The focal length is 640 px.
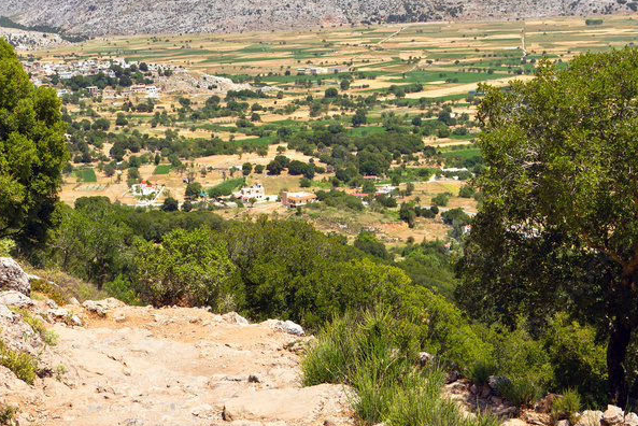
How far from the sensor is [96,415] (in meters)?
8.32

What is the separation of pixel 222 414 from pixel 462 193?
250ft

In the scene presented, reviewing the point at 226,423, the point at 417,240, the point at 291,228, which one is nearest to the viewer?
the point at 226,423

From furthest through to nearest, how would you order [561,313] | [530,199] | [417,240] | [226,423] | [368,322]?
1. [417,240]
2. [561,313]
3. [530,199]
4. [368,322]
5. [226,423]

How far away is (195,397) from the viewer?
953 cm

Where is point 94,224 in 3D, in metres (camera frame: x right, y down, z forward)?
(-9.14, 0.48, 25.41)

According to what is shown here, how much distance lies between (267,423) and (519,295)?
7.81 meters

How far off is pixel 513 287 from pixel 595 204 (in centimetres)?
371

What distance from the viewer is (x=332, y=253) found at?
27.1m

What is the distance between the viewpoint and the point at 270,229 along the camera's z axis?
2515cm

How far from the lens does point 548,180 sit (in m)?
11.4

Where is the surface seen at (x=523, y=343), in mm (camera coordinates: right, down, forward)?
(5442, 3478, 18462)

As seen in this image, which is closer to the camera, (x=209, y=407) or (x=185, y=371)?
(x=209, y=407)

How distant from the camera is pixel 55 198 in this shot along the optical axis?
21.4m

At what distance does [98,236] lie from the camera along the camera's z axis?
25.5 metres

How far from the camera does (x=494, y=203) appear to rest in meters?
12.6

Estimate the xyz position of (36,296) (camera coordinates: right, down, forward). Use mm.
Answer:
(-6049, 1793, 13356)

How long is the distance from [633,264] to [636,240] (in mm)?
713

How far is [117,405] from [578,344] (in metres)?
11.2

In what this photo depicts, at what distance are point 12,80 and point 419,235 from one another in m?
54.4

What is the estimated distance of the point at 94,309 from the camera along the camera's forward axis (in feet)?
46.3

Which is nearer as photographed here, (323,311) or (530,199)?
(530,199)

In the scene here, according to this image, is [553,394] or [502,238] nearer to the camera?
[553,394]
